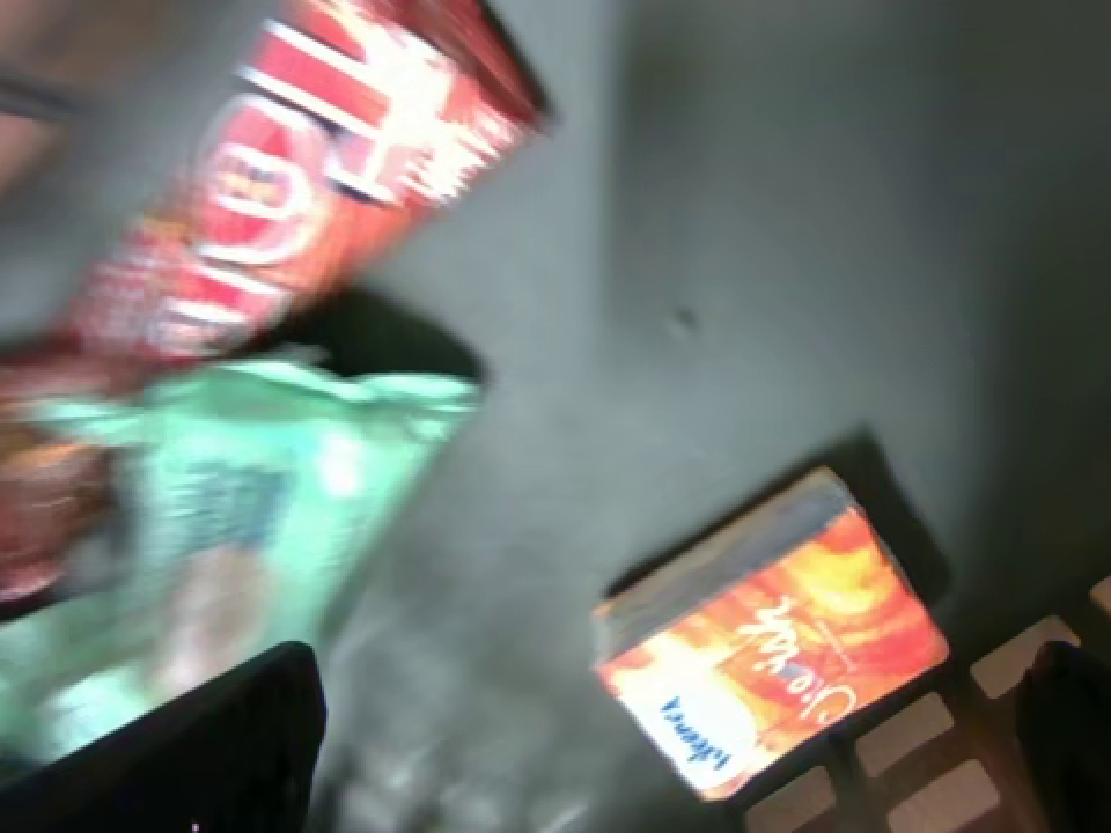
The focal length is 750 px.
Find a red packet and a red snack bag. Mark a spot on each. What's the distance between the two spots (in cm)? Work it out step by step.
Red packet: at (741, 667), depth ≈ 18.2 cm
Red snack bag: at (392, 100), depth ≈ 15.3 cm
Offset in the image plane ≈ 14.6 cm
Depth offset = 18.2 − 15.3 = 2.9 cm
Total distance = √(offset in the image plane² + depth offset²) = √(14.6² + 2.9²) = 14.9 cm
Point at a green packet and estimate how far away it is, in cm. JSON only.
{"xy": [278, 454], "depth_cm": 15.7}
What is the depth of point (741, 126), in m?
0.17
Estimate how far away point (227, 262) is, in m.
0.15
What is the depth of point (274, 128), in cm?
15.0
